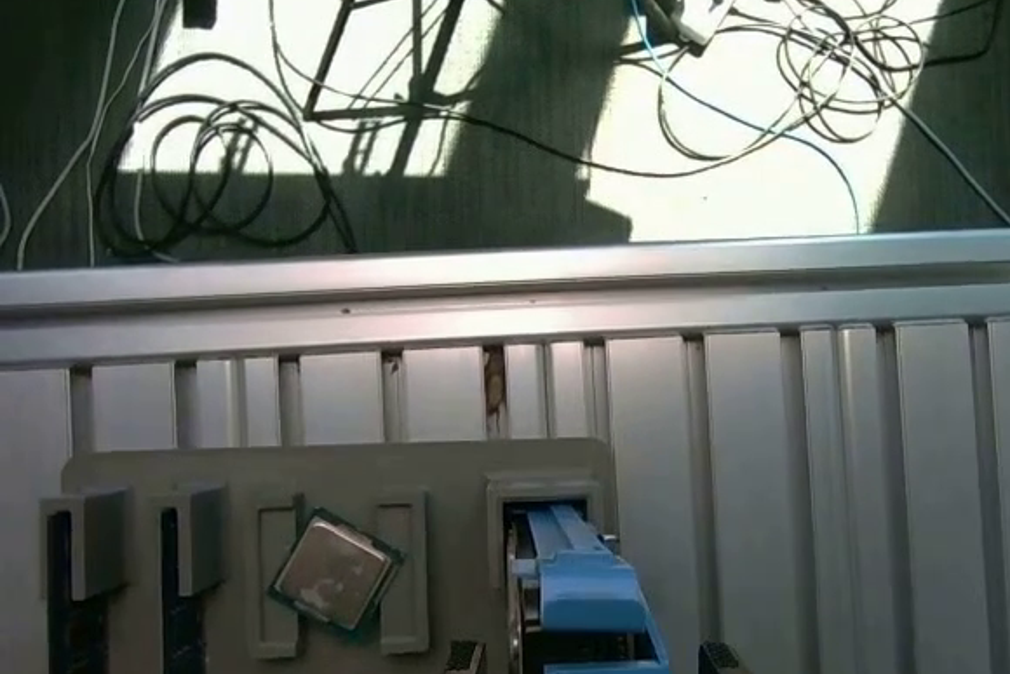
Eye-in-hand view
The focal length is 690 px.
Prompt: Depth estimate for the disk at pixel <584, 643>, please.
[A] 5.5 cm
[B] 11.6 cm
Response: B

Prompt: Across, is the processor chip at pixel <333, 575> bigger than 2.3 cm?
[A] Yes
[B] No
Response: A

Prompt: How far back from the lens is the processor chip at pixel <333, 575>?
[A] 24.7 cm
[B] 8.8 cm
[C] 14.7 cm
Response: A

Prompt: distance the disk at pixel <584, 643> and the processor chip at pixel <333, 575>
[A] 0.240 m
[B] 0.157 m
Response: B

